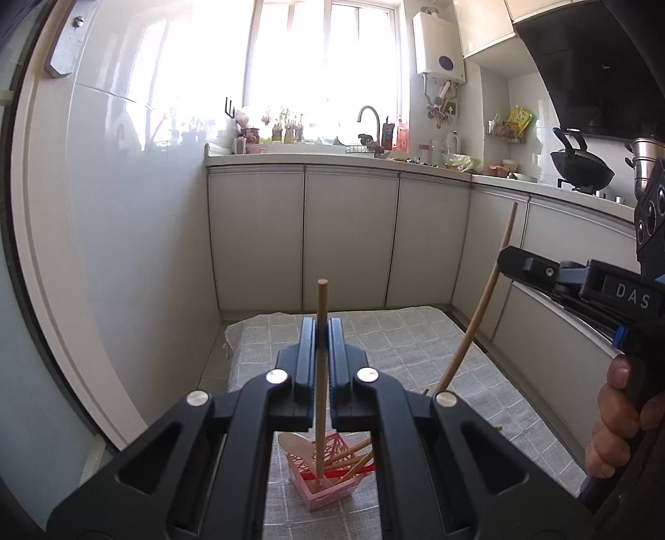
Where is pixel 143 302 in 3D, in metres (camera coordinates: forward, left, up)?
(0.492, 0.406, -0.094)

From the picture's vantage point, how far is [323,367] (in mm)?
106

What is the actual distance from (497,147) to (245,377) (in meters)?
1.754

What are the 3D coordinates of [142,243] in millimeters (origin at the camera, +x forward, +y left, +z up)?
(494, 408, 42)

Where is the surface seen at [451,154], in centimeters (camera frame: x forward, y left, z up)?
(128.8, -77.6, 63.2)

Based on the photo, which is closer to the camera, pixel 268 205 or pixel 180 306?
pixel 180 306

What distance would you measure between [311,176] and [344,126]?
20.96 inches

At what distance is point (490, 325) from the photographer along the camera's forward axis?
36.65 inches

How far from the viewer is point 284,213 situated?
99.9 centimetres

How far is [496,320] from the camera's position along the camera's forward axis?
89.4cm

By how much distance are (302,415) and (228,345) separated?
2.116 feet

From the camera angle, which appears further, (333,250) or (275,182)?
(333,250)

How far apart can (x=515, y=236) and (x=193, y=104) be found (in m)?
1.264

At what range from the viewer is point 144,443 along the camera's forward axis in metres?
0.039

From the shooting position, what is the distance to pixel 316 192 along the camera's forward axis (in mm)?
987

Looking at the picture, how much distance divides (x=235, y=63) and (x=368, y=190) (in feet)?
3.379

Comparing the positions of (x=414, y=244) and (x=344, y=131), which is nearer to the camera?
(x=414, y=244)

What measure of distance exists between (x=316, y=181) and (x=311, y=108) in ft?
2.614

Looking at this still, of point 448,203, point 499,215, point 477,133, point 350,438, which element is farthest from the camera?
point 477,133

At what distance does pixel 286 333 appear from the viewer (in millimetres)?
614

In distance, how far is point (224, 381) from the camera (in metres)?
0.803

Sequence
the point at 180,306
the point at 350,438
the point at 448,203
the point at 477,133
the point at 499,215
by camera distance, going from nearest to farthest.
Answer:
the point at 350,438 < the point at 180,306 < the point at 499,215 < the point at 448,203 < the point at 477,133

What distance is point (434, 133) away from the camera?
1.453 metres
